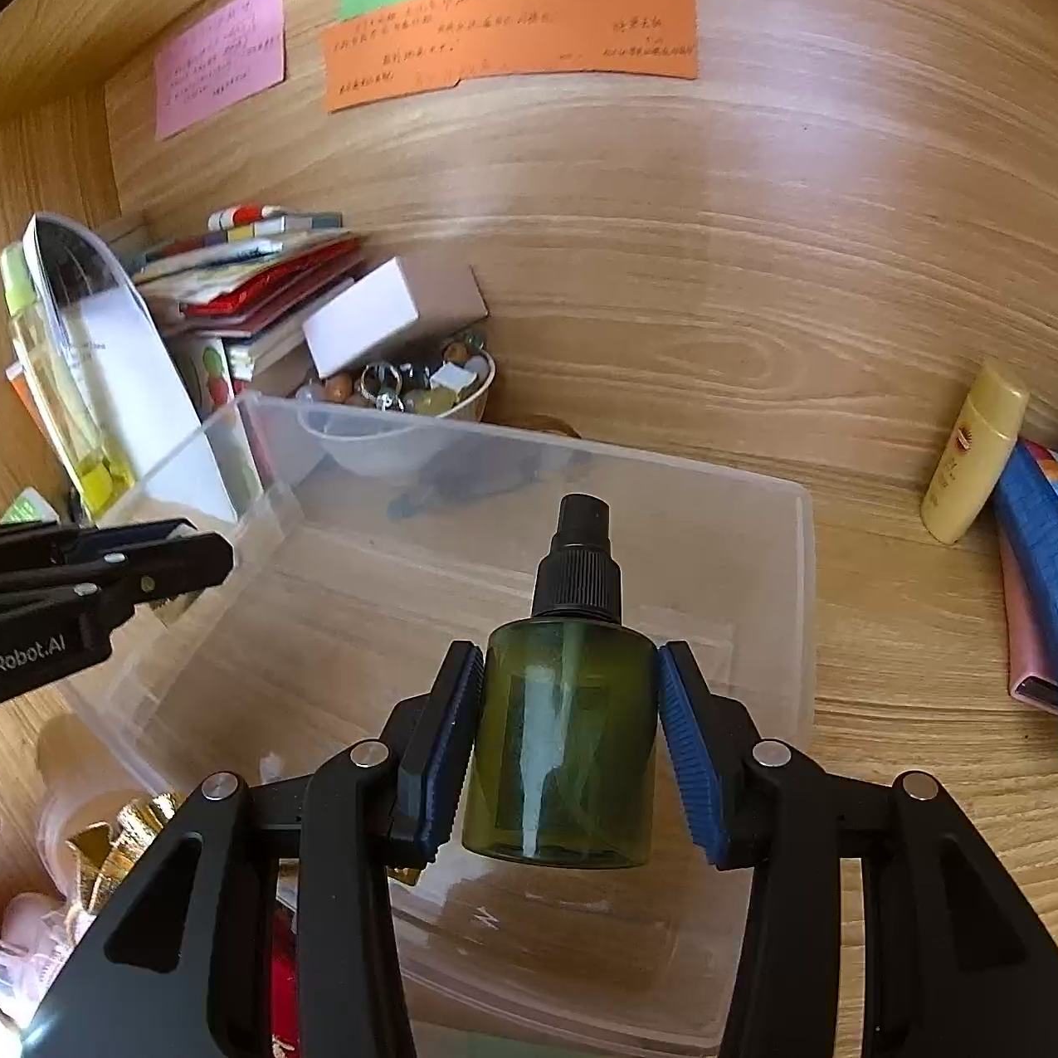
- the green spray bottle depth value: 91 millimeters
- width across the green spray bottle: 36 millimeters
